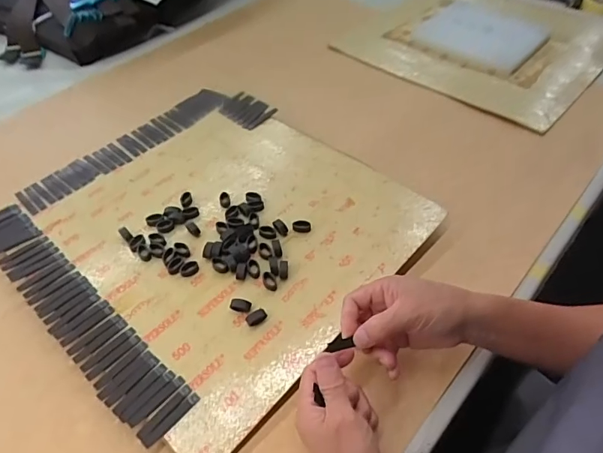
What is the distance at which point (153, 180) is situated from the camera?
62.4 centimetres

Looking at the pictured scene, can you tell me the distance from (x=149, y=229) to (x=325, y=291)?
0.754 ft

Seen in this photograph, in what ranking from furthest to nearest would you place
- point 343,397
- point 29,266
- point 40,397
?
point 29,266 → point 40,397 → point 343,397

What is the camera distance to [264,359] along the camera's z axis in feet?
1.475

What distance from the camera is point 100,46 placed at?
930 millimetres

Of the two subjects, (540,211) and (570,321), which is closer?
(570,321)

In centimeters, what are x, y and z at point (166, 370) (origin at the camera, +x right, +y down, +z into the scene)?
(-13.3, 14.3, 44.0)

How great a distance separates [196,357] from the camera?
452mm

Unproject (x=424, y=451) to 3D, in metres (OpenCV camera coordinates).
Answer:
(0.111, 0.204, 0.403)

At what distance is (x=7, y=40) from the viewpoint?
0.909m

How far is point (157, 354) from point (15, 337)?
174mm

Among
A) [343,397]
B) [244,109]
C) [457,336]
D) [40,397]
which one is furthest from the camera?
[244,109]

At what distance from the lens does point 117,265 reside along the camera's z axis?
52.5 centimetres

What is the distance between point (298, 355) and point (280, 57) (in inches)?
26.71

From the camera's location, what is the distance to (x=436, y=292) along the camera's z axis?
41.5 cm

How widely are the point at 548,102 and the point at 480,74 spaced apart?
127mm

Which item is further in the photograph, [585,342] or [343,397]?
[585,342]

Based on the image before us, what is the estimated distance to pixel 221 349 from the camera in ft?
1.499

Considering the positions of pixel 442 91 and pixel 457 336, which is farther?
pixel 442 91

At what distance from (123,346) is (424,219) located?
1.229 feet

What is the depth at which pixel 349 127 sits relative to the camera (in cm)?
77.0

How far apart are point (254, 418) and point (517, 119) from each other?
0.629 meters

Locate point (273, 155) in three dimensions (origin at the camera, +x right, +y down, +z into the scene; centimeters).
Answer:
(-4.1, -10.3, 64.5)
